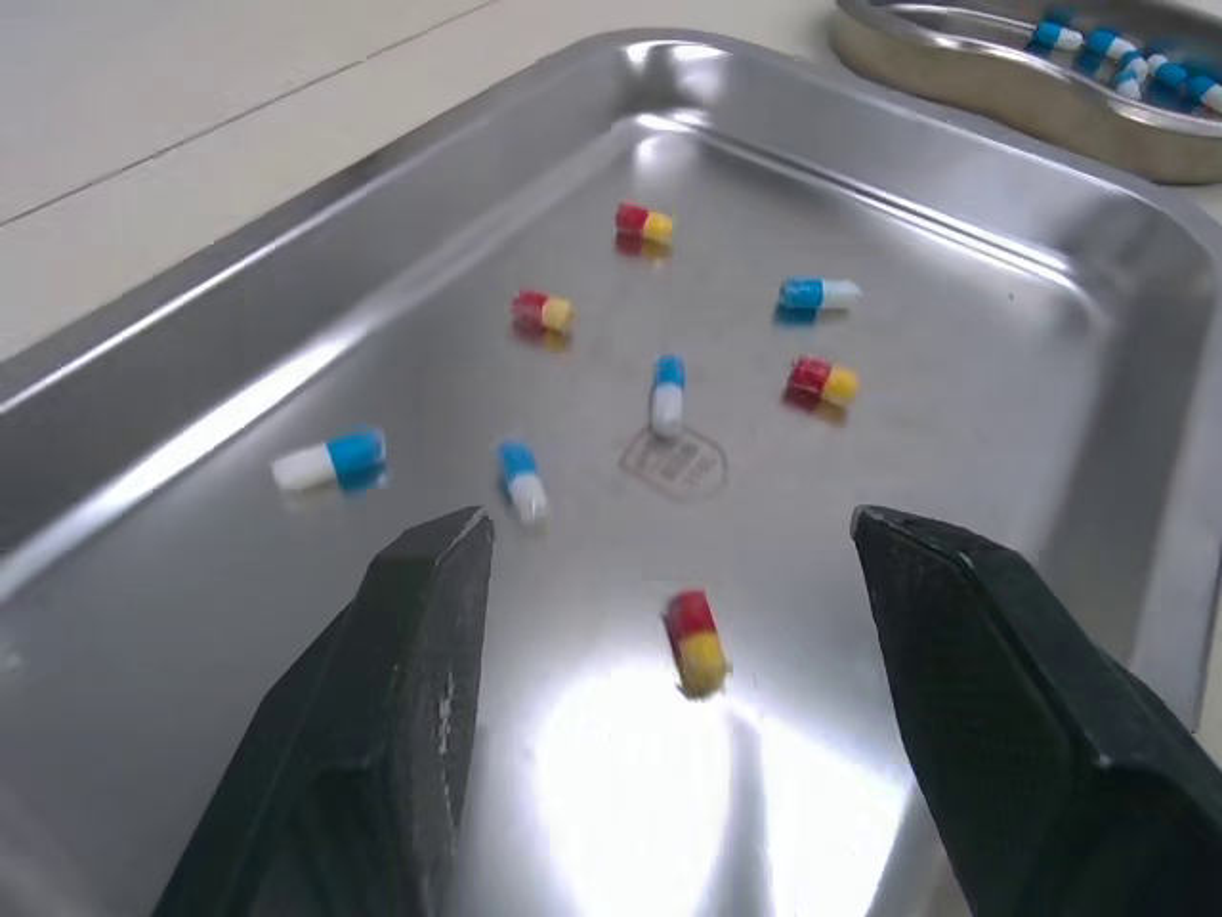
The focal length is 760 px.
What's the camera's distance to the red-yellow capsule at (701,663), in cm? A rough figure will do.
14 cm
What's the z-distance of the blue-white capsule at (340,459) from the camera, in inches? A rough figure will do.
6 in
